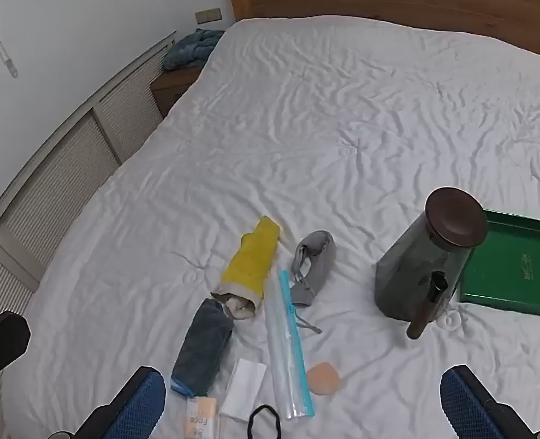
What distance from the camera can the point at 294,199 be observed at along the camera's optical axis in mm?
701

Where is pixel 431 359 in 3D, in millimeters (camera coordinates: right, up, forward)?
(242, -206, 443)

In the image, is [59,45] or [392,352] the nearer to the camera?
[392,352]

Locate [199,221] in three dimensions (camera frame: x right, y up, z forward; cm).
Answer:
(-15.0, -0.1, 71.4)

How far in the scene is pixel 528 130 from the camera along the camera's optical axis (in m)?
0.763

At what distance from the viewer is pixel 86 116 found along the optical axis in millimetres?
1364

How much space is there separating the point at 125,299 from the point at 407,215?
572mm

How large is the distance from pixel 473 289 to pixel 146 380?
573 mm

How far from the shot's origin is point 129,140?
1.687 m

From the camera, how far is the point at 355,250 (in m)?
0.593

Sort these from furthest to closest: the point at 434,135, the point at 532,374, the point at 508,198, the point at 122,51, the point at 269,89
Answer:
the point at 122,51 > the point at 269,89 > the point at 434,135 > the point at 508,198 > the point at 532,374

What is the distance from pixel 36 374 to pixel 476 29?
79.80 inches

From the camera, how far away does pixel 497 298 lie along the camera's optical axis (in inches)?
17.97

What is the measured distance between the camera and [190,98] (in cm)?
113.9

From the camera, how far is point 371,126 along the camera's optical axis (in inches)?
33.08

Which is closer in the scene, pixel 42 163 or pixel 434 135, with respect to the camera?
pixel 434 135

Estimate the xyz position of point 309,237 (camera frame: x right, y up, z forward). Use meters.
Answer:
(0.069, -0.031, 0.600)

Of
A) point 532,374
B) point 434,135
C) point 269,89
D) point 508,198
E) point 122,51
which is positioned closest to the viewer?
point 532,374

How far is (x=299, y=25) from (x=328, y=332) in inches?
49.57

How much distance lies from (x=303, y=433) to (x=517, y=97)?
3.816ft

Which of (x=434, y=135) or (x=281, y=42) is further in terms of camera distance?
(x=281, y=42)

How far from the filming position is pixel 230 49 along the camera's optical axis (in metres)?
1.291

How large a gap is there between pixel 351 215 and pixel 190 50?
4.767 feet
